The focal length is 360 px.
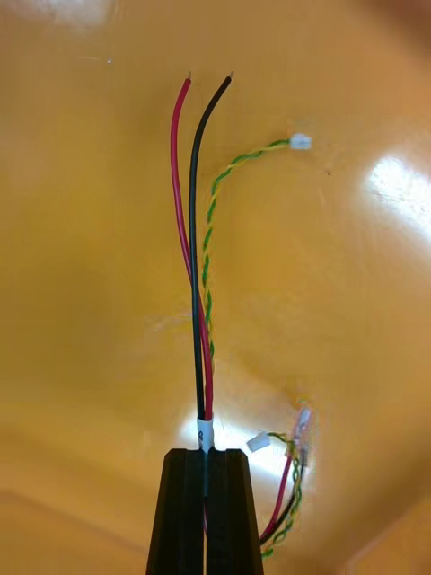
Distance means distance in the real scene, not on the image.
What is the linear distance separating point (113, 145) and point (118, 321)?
6.7 centimetres

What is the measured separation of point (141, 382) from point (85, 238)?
6.6cm

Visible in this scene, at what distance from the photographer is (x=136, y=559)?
0.631 ft

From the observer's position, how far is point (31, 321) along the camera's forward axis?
145 millimetres

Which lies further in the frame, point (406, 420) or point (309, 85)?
point (406, 420)

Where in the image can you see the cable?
[194, 269]

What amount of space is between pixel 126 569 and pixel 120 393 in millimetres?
109

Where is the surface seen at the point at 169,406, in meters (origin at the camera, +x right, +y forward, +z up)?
(-0.018, 0.161, -0.054)

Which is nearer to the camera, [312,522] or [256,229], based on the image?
[256,229]

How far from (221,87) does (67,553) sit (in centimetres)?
22.7

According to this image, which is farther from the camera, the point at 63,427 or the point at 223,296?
the point at 63,427

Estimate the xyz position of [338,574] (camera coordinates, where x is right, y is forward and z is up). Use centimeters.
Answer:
(7.7, 20.5, -16.8)

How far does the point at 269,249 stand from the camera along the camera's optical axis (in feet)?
0.442

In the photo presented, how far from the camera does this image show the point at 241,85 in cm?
11.5

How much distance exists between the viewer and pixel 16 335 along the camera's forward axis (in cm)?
14.7

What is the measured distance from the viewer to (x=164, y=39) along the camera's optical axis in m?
0.110

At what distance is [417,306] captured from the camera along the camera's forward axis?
14.4 centimetres

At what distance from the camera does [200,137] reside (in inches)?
4.74
